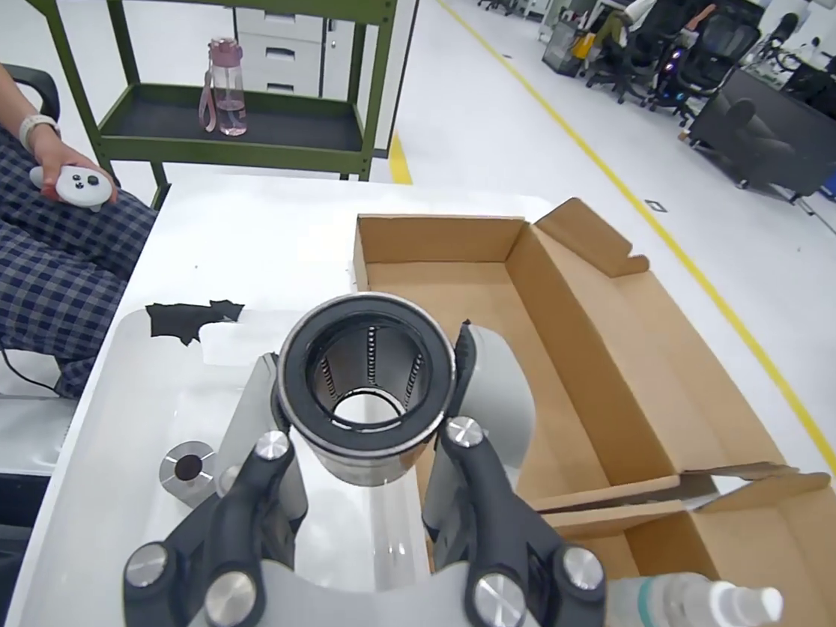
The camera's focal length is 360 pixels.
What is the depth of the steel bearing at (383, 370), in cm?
10.8
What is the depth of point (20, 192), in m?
0.491
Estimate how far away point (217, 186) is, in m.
0.508
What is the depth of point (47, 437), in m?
0.494
